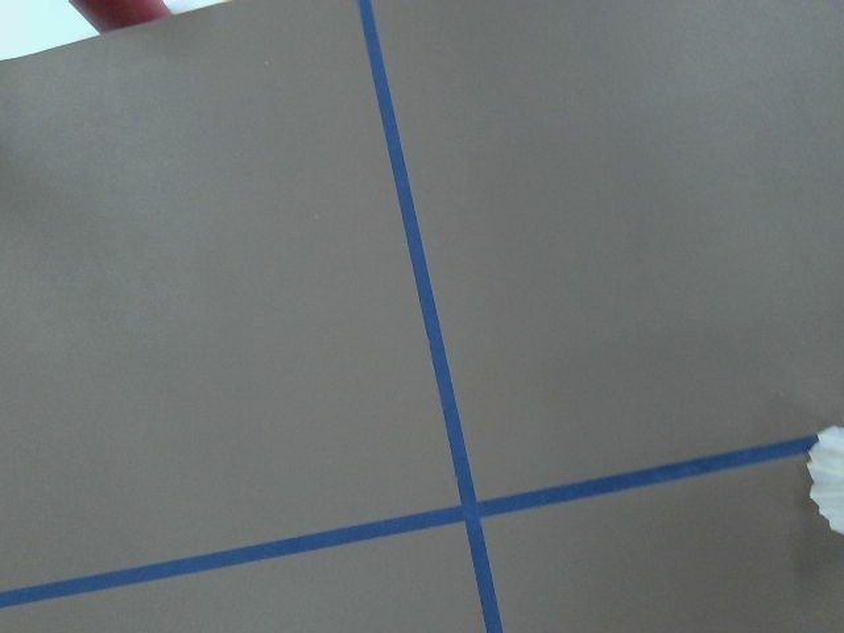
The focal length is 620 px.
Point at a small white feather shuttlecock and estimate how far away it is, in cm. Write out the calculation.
Location: (832, 476)
Opposite edges: (824, 430), (824, 517)
Size in the image = 517 - 430 = 87 px
Real size ~ 5.4 cm
Depth = focal length * real size / size in the image = 620 * 5.4 / 87 = 38.5 cm
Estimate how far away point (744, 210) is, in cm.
42.5
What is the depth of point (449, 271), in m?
0.439
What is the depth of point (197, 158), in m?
0.473
